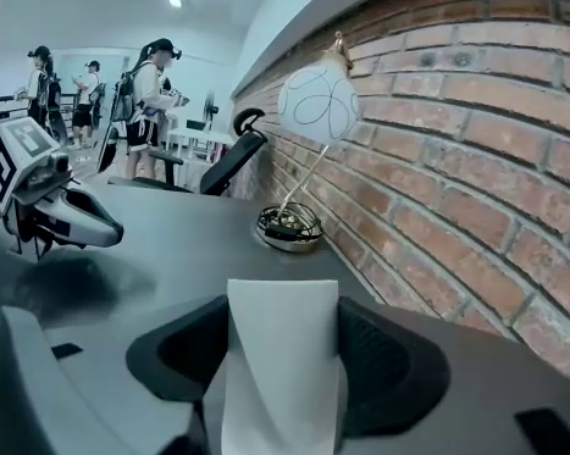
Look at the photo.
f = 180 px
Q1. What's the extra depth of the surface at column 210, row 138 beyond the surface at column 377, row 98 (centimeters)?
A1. 112.2

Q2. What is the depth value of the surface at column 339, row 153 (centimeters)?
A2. 43.4

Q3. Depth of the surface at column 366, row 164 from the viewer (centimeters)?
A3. 35.5

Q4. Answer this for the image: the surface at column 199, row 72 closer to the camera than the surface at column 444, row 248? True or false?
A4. false

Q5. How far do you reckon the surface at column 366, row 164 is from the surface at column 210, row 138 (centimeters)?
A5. 150.5

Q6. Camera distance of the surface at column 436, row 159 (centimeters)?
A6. 22.3

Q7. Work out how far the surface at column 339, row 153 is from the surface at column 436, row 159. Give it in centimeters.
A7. 24.6

